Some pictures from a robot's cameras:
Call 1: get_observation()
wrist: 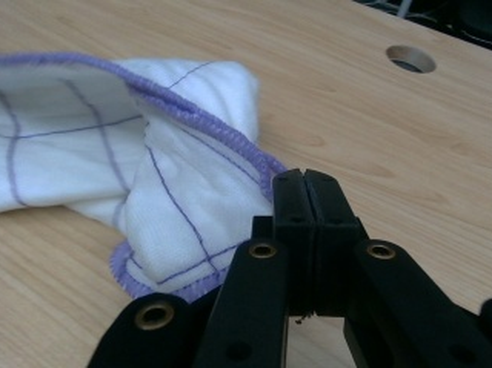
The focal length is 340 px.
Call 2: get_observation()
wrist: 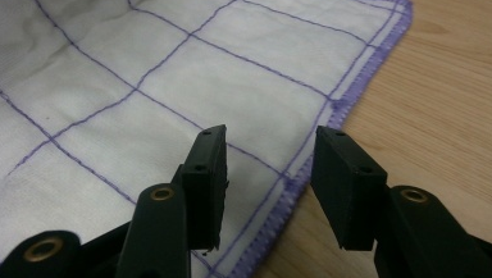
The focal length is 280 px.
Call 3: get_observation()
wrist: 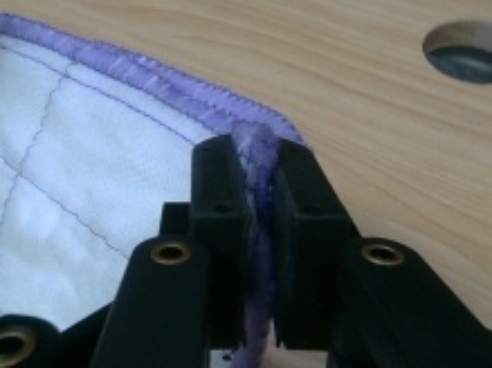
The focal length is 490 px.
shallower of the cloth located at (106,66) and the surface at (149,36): the cloth located at (106,66)
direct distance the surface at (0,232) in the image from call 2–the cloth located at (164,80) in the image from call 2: 9 cm
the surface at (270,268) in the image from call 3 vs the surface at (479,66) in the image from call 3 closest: the surface at (270,268) in the image from call 3
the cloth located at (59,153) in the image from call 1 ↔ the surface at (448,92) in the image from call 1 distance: 30 cm
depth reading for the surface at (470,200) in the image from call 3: 20 cm
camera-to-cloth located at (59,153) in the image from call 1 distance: 18 cm
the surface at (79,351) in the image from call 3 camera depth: 6 cm
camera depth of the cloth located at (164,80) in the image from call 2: 14 cm
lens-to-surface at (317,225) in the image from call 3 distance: 8 cm
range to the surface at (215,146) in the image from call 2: 8 cm
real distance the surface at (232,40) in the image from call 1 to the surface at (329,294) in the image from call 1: 28 cm
